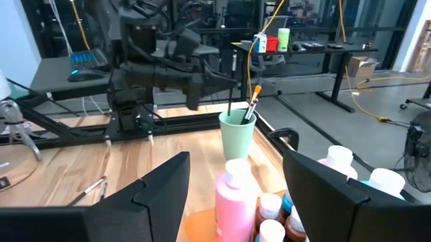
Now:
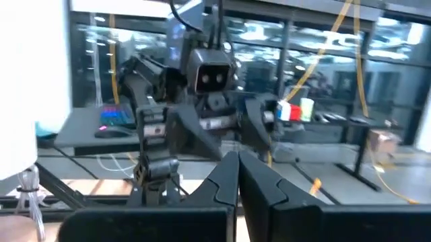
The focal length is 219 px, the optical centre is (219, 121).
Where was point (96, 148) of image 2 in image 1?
[72, 91]
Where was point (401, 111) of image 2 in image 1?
[383, 34]
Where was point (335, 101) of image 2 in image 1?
[318, 29]
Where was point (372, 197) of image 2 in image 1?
[346, 118]
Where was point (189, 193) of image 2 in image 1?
[162, 117]
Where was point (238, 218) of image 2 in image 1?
[205, 131]
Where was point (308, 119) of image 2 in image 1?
[285, 50]
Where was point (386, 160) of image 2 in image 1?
[362, 84]
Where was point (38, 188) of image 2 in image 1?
[23, 121]
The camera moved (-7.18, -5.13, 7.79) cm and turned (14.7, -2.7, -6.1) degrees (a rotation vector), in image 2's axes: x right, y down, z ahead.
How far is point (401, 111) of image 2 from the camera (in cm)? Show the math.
Same point in image 1: (383, 34)
Lens distortion: small
Corrected for the turn = (383, 34) rotated by (-14.7, 2.7, 6.1) degrees = (395, 110)
Disparity in x = 395 - 401 = -6 px, too small to triangulate
Depth by eye ~ 432.2 cm
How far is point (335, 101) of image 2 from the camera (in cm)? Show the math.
Same point in image 1: (318, 29)
Lens distortion: small
Corrected for the turn = (318, 29) rotated by (-14.7, 2.7, 6.1) degrees = (330, 99)
Disparity in x = 330 - 335 = -5 px, too small to triangulate
Depth by eye ~ 388.1 cm
